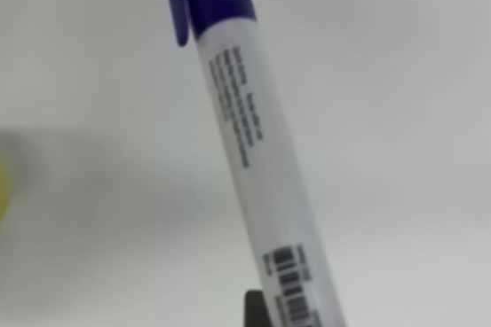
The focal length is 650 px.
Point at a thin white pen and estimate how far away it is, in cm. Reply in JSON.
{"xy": [273, 190], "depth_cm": 13.9}
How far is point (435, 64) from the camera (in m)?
0.274
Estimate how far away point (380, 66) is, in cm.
27.0
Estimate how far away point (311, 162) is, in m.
0.294
